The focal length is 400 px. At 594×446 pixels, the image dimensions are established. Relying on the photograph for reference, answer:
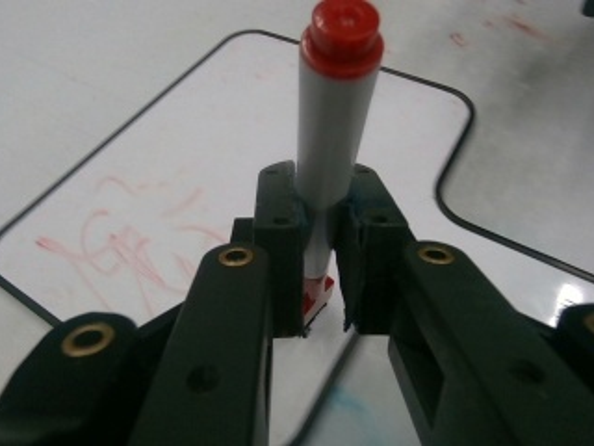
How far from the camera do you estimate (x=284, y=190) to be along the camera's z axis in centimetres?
9.8

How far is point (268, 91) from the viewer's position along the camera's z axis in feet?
0.740

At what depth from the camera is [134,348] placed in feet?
0.197

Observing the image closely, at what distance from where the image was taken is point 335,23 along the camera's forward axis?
0.207 ft

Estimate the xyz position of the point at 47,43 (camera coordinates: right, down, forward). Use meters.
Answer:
(-0.172, -0.124, 0.273)

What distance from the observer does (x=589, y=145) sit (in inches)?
7.84

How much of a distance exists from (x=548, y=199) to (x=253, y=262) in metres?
0.162

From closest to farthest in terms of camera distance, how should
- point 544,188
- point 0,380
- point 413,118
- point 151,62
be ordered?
1. point 0,380
2. point 544,188
3. point 413,118
4. point 151,62

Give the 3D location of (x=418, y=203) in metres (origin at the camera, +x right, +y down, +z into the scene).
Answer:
(0.054, -0.009, 0.178)

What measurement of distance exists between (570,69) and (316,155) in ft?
0.747

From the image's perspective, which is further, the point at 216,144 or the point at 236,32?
the point at 236,32

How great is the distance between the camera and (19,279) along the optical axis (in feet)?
0.541

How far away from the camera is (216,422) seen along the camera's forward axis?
45 mm

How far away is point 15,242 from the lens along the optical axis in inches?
6.91

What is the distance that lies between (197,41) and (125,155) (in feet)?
0.353

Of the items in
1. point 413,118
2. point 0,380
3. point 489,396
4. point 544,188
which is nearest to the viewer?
point 489,396

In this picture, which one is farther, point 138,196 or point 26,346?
point 138,196

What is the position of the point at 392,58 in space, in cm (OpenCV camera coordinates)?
(5.8, -10.1, 24.6)

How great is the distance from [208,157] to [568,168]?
0.173 metres

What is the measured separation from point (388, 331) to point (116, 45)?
0.269 m

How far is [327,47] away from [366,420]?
0.118 metres

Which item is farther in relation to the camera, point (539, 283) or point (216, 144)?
point (216, 144)

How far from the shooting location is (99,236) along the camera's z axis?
17.5 centimetres
